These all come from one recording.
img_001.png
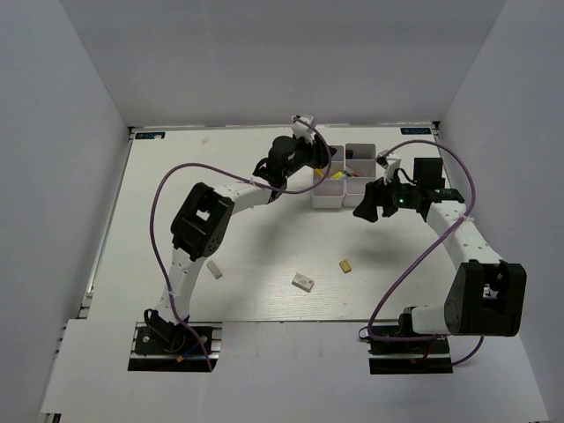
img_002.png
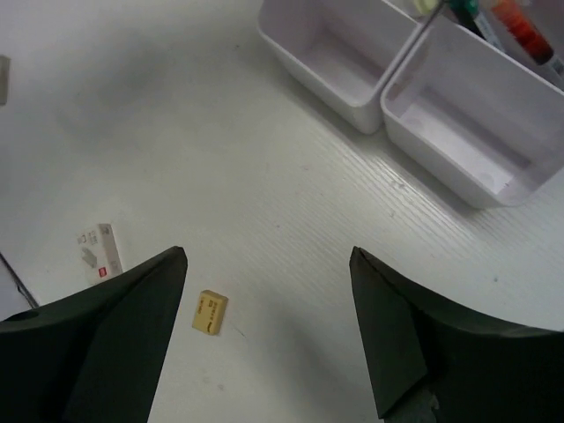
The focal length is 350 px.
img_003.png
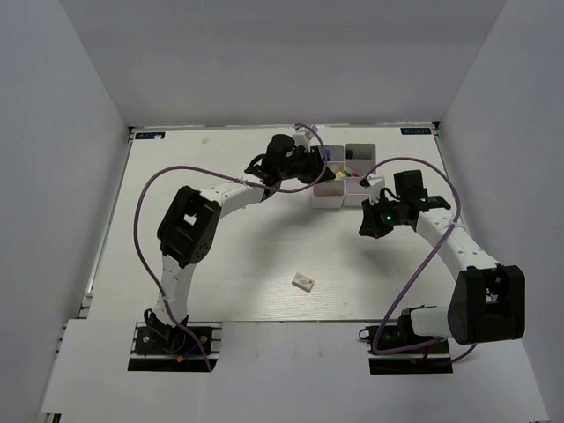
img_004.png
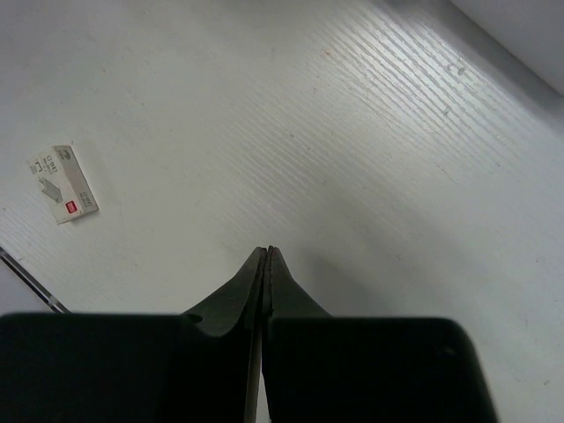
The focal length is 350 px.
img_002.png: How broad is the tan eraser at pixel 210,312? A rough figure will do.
about 24 mm
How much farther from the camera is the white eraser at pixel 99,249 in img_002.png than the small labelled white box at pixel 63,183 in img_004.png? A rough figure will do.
71 mm
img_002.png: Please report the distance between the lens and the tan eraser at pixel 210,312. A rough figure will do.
about 293 mm
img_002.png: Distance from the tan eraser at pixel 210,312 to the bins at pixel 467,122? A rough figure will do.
about 248 mm
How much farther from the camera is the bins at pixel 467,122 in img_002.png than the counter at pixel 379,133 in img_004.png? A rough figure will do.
37 mm
